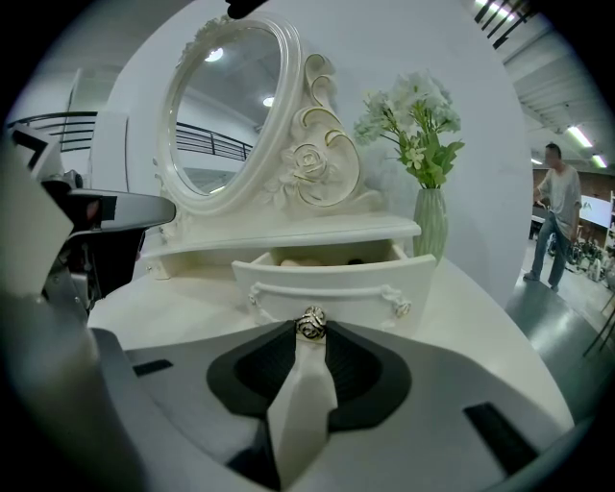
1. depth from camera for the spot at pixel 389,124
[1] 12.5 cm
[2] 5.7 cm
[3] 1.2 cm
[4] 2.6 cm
1
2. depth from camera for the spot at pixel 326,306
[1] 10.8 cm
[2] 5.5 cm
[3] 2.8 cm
1
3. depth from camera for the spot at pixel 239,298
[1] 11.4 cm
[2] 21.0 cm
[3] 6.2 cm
2
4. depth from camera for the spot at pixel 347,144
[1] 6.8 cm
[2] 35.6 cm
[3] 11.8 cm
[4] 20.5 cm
4
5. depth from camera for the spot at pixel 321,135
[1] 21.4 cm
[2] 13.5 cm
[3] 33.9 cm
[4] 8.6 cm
1
